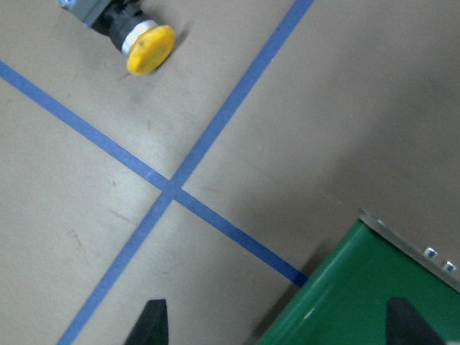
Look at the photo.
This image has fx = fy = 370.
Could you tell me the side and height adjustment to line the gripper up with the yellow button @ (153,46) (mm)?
left: 72, up: 127

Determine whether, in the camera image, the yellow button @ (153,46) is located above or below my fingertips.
above

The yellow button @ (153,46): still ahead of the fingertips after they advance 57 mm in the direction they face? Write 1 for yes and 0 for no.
1

